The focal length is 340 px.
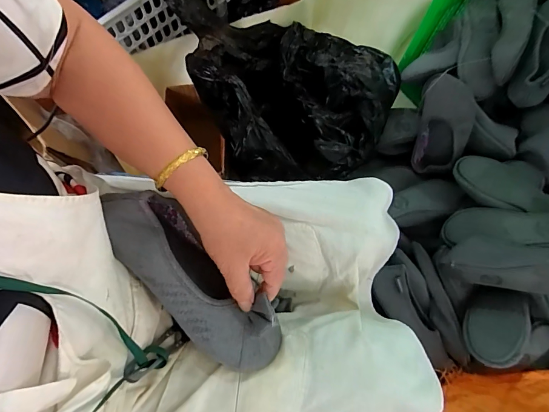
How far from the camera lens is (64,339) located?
0.777 feet

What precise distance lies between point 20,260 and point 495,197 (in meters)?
0.74

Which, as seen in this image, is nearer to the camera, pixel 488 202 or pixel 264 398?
pixel 264 398

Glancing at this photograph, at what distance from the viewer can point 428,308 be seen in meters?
0.68

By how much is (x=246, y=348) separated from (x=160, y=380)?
10.0 centimetres

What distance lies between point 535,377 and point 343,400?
49.0 cm

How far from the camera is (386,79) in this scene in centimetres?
76.3

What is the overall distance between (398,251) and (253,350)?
455mm

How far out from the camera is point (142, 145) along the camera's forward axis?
31.5cm

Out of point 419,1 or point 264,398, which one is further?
point 419,1

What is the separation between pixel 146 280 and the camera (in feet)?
1.12

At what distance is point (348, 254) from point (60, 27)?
1.163 ft

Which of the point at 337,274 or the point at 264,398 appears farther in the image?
the point at 337,274

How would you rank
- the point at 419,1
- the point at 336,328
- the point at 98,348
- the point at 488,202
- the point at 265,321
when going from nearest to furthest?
the point at 98,348, the point at 265,321, the point at 336,328, the point at 488,202, the point at 419,1

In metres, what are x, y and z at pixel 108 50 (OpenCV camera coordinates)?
(-0.146, -0.137, 0.303)

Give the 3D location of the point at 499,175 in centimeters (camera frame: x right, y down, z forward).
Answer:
(44.9, -6.1, 68.6)

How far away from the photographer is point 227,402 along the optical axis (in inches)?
13.85

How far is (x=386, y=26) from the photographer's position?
0.95 metres

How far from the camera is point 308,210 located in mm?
415

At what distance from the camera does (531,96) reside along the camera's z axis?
67.8cm

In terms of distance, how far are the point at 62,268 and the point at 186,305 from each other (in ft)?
0.44

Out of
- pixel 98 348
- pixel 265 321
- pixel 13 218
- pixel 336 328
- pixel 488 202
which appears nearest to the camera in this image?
pixel 13 218

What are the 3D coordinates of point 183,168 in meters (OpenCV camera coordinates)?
(-0.082, -0.034, 0.311)
